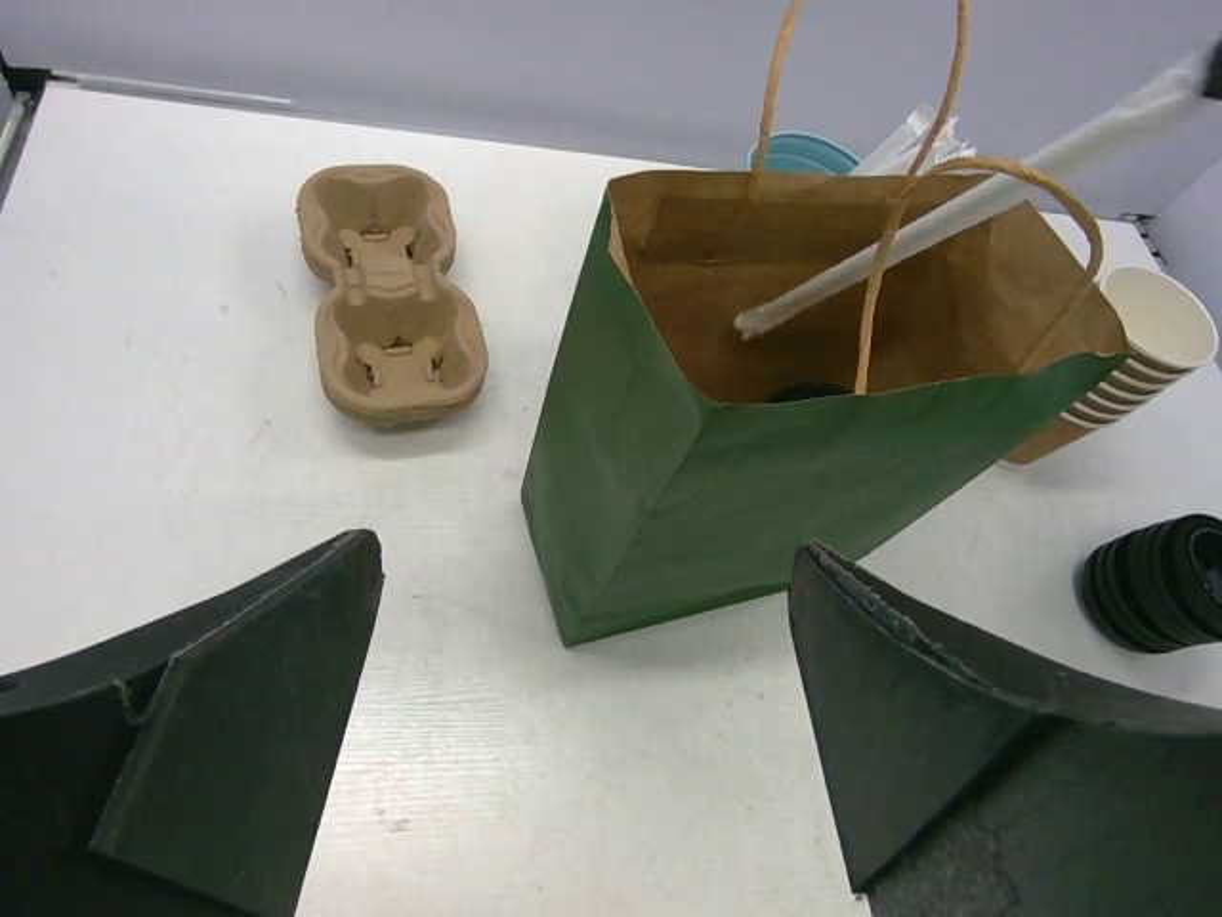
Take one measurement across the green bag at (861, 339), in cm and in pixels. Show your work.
True span ≈ 27.4 cm
Opposite edges: (539, 428), (1082, 279)
Span in the image = √((1082 − 539)² + (428 − 279)²) = 563 px
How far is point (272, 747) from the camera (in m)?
0.103
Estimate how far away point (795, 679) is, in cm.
50.1
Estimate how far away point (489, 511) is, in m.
0.510
